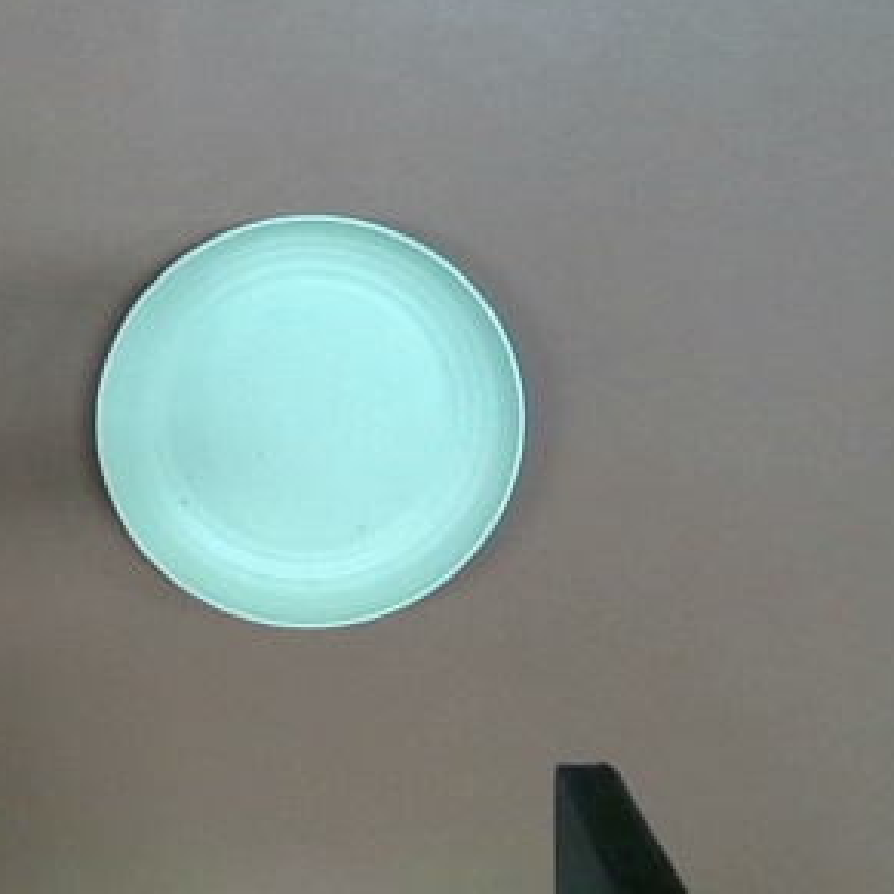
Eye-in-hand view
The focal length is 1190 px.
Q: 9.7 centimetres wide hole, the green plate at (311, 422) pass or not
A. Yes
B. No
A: B
